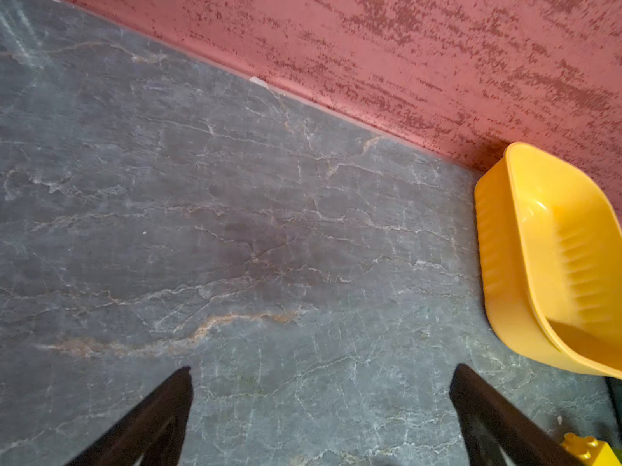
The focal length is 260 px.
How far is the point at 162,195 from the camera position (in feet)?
0.800

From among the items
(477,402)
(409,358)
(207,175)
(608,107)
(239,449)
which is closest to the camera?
(477,402)

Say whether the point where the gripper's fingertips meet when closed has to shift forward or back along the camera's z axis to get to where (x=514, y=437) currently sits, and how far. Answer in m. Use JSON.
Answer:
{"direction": "back", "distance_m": 0.031}

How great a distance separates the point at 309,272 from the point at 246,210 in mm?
83

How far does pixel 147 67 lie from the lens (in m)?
0.300

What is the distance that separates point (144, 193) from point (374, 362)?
9.77 inches

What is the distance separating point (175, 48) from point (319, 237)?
0.919ft

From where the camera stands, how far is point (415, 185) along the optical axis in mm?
334

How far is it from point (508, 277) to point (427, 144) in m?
0.220

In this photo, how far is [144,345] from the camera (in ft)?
0.640

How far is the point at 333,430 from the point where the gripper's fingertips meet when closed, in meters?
0.142

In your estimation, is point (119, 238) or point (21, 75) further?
point (21, 75)

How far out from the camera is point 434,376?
0.785 ft

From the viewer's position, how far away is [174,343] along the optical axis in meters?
0.200

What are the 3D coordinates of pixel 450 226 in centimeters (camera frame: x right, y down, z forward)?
(17.5, -0.7, 32.0)

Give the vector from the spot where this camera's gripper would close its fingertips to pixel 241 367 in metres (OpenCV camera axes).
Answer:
(-0.056, 0.046, 0.110)

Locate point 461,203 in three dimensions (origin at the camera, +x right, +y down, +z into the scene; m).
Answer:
(0.202, -0.037, 0.342)

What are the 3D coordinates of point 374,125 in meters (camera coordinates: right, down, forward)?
(0.095, -0.149, 0.385)

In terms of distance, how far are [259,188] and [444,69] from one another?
0.826ft

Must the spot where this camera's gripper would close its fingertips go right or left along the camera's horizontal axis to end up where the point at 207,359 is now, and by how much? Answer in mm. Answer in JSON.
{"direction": "left", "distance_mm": 80}

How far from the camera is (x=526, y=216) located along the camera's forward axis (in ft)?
1.182

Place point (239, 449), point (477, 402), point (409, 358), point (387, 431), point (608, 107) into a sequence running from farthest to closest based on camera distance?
point (608, 107) → point (409, 358) → point (387, 431) → point (239, 449) → point (477, 402)

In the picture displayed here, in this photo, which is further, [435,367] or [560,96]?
[560,96]

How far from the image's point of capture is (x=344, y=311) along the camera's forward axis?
0.243 m

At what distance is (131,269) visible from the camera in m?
0.213

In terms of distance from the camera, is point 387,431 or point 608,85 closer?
point 387,431

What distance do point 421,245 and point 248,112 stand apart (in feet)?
0.813
